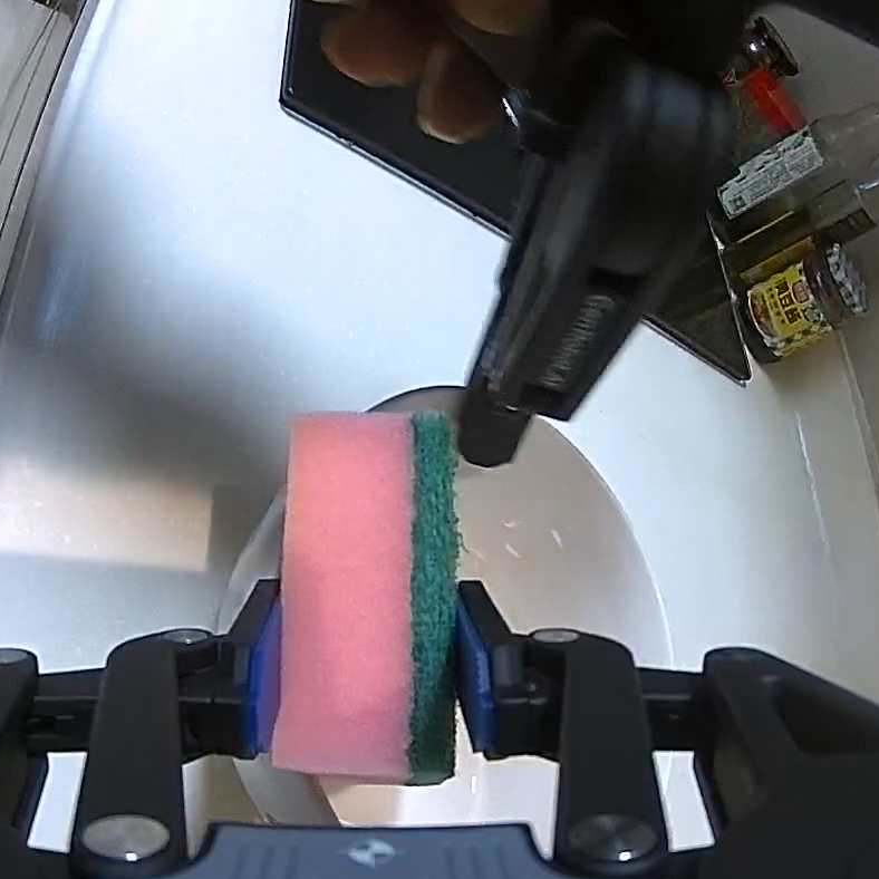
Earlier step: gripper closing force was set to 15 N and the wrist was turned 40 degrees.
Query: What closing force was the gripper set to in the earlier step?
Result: The gripper's closing force was set to 15 N.
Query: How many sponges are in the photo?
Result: One sponge.
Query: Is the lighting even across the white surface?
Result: No, there are bright patches and soft dark shadows on it.
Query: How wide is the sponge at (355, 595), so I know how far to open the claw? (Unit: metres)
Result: 0.029 m
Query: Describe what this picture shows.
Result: A black gripper holds a pink and green sponge above a round white dish, with a hand and another black device above it and some jars and bottles at the upper right.
